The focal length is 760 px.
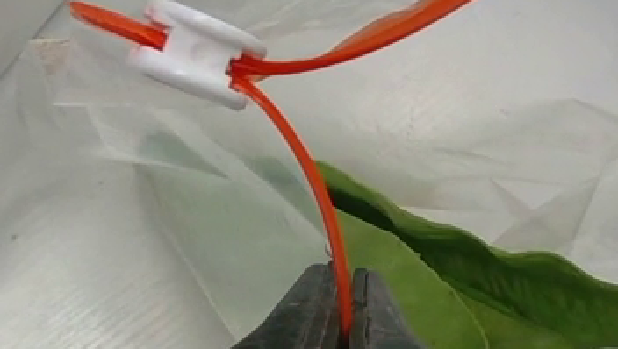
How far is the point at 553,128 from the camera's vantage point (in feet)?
1.405

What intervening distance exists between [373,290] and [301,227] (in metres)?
0.239

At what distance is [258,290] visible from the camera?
0.357 m

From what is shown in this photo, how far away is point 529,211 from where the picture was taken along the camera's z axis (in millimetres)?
407

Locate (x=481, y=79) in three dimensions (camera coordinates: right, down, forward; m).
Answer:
(0.099, -0.054, 0.430)

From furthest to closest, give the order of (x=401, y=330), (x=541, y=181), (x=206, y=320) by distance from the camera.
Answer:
(x=541, y=181), (x=206, y=320), (x=401, y=330)

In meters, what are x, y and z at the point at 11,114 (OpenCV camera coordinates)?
(-0.139, -0.028, 0.371)

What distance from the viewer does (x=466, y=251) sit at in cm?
28.8

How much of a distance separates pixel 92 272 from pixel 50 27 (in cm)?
12.5

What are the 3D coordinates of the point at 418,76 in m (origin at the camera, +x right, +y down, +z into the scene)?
(0.062, -0.054, 0.422)

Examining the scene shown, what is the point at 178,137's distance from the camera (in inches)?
14.85

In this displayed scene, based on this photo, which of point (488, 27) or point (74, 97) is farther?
point (488, 27)

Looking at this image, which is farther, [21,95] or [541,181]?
[541,181]

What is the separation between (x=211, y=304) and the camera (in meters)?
0.358

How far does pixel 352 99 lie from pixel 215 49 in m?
0.262

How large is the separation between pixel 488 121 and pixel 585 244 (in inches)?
3.40

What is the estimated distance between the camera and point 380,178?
396 millimetres

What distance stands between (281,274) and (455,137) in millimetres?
127

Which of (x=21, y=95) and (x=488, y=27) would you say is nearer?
(x=21, y=95)

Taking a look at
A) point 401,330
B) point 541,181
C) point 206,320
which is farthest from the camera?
point 541,181

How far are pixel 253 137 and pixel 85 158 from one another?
0.262ft

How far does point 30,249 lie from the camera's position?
0.351 m

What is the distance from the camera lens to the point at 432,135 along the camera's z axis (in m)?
0.411
